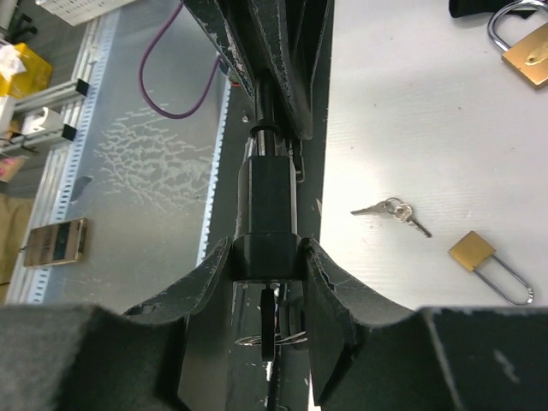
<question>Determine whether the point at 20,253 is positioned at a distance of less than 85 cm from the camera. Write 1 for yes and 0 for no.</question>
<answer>1</answer>
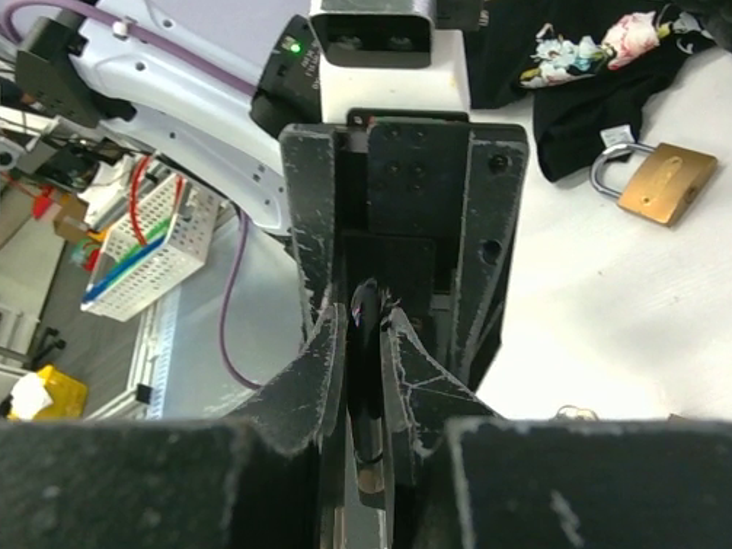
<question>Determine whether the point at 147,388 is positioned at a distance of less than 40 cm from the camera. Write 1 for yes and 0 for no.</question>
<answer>0</answer>
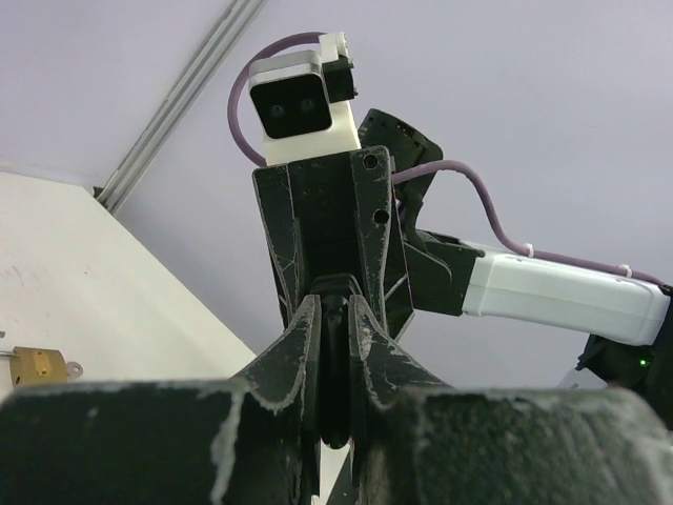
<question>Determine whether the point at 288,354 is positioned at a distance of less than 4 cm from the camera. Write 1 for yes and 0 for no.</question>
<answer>0</answer>
